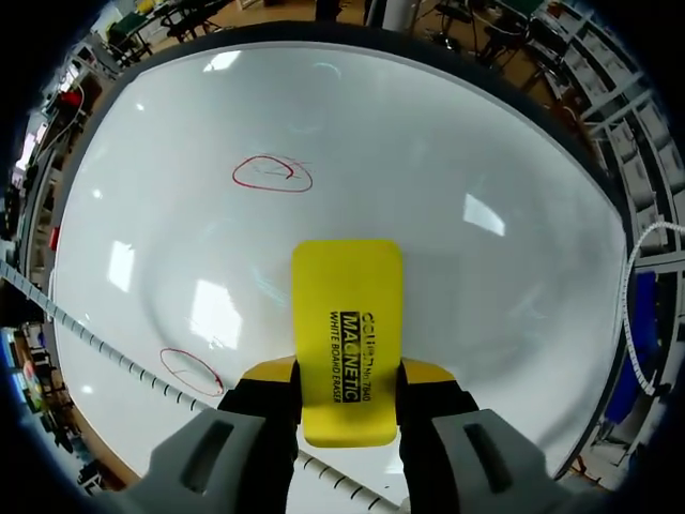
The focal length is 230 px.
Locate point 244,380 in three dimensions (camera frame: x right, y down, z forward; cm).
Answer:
(-3.9, 4.5, 7.0)

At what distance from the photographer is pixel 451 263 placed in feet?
0.412

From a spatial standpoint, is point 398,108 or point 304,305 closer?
point 304,305

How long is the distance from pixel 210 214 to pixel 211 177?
0.092ft

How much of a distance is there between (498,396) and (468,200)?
14.5 cm

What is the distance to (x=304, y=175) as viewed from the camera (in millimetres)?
128

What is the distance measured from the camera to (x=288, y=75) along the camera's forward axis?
5.36 inches

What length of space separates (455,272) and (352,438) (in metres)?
0.108

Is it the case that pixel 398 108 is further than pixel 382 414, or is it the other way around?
pixel 398 108

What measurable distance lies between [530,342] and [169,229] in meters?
0.278

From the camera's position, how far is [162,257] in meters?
0.120

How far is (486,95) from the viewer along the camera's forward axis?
0.469 ft

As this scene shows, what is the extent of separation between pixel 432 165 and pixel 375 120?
51 mm

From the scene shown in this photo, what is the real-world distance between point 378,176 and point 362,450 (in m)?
0.179

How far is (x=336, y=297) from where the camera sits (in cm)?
8.7

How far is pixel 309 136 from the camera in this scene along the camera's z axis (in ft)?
0.428

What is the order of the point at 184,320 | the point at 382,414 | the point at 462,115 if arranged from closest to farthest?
the point at 382,414 → the point at 184,320 → the point at 462,115

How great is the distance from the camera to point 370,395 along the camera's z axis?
0.084 m

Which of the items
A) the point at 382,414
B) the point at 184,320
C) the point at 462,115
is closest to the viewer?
the point at 382,414

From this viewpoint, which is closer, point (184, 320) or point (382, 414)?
point (382, 414)

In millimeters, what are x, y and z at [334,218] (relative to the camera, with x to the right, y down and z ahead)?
(-8, -24, 126)

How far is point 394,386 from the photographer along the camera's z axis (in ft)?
0.280

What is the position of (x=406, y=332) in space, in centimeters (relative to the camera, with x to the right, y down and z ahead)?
(3.3, 4.0, 12.1)
